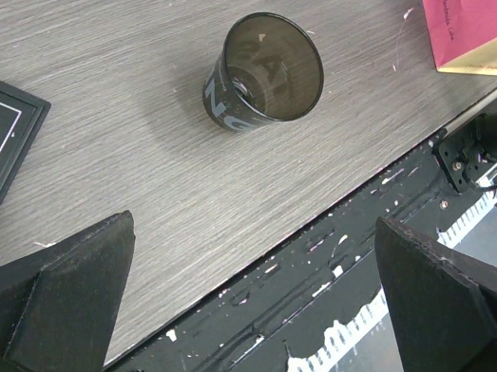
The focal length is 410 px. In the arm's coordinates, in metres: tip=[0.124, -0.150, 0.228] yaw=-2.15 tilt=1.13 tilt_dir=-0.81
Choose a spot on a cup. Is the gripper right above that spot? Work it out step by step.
Cup: pixel (264, 83)
Going straight down, the gripper lands at: (139, 242)
Gap right in the picture ~ 0.099 m
Gap up in the picture ~ 0.148 m
Picture right, in the arm's axes = (cos(yaw), sin(yaw)) = (cos(-2.15), sin(-2.15)) = (-0.547, -0.837)
Picture up, in the arm's axes = (-sin(yaw), cos(yaw)) = (0.837, -0.547)
Move = gap right * picture right + gap up * picture up = 0.099 * (-0.547, -0.837) + 0.148 * (0.837, -0.547) = (0.070, -0.164) m
New position = tip + move = (0.124, -0.150) + (0.070, -0.164) = (0.194, -0.314) m
Distance to move = sqrt(0.070**2 + (-0.164)**2) = 0.178 m
Lined up (within 0.02 m)? 0.178 >= 0.02, so no
